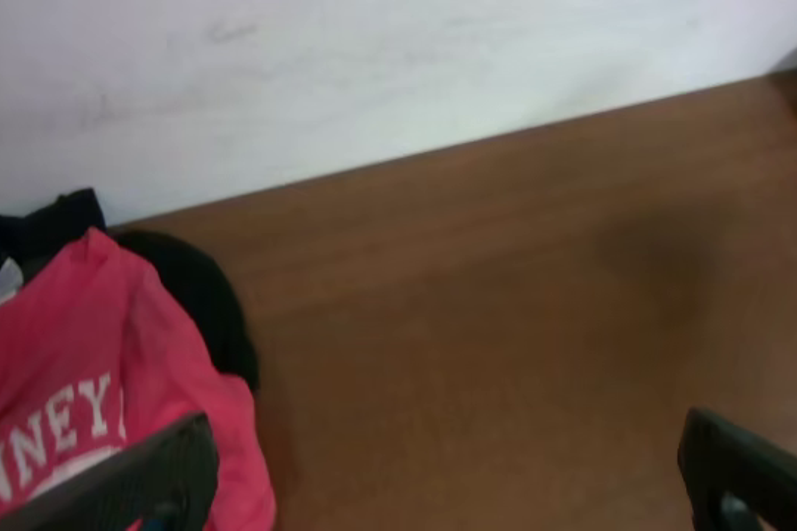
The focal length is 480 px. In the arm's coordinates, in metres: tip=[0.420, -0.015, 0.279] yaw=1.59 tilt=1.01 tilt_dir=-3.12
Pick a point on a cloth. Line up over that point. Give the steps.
Cloth: pixel (192, 278)
Where the gripper would land: (450, 527)
Offset right in the picture: about -0.237 m
Offset up in the picture: about 0.199 m
Picture right, in the arm's axes = (cos(yaw), sin(yaw)) = (cos(1.59), sin(1.59)) = (-0.019, 1.000)
Picture up, in the arm's axes = (-sin(yaw), cos(yaw)) = (-1.000, -0.019)
Move = offset right * picture right + offset up * picture up = -0.237 * (-0.019, 1.000) + 0.199 * (-1.000, -0.019) = (-0.194, -0.241) m
Target = tip + move = (0.420, -0.015) + (-0.194, -0.241) = (0.226, -0.256) m
Length of the move = sqrt((-0.194)^2 + (-0.241)^2) = 0.309 m
Lined up already (within 0.02 m)? 0.309 >= 0.02, so no
